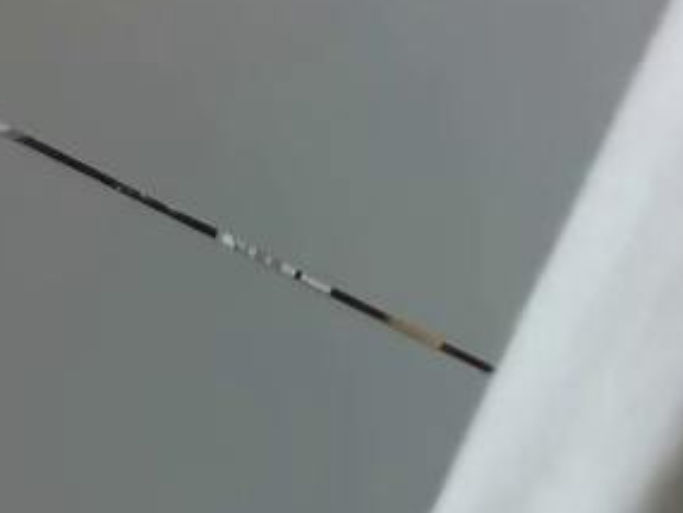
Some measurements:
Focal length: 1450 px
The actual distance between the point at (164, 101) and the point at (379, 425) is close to 15 centimetres.
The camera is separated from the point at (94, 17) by 56 centimetres.
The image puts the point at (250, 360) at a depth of 54 centimetres.
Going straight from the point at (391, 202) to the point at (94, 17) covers 13 centimetres.
